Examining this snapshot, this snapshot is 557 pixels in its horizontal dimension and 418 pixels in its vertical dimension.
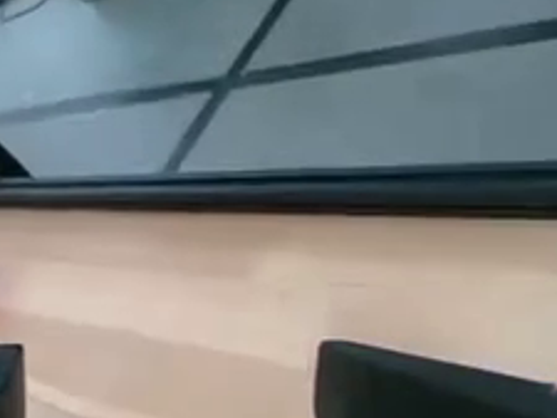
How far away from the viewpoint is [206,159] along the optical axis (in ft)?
7.374

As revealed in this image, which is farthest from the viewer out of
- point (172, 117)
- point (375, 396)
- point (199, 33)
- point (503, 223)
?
point (199, 33)

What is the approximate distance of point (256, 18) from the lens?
2717 mm

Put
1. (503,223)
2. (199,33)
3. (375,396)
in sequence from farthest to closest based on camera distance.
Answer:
(199,33) > (503,223) > (375,396)

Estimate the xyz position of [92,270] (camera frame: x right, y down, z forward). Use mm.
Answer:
(-132, 44, 561)

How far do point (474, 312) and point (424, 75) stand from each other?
171.8 centimetres

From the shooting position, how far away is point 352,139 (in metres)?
2.003

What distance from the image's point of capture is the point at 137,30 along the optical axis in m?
3.176

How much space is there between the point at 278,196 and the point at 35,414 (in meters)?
0.202

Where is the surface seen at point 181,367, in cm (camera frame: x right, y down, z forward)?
(-5.5, 8.9, 44.8)

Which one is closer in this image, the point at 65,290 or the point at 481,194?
the point at 481,194

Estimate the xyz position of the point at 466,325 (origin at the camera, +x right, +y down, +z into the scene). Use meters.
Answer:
(0.081, 0.052, 0.382)

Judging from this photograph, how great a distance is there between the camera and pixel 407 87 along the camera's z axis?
204.6 cm

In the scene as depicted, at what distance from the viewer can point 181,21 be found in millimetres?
3017

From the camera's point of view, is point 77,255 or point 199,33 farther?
point 199,33

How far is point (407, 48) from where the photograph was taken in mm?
2169

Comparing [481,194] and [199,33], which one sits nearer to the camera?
[481,194]

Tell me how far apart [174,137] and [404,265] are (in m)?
2.048

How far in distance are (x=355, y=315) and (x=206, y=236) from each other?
0.460ft

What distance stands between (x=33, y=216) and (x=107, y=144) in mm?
2006

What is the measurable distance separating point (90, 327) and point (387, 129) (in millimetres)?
1517

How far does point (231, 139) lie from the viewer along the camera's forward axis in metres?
2.257

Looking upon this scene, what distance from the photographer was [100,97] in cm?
291.1
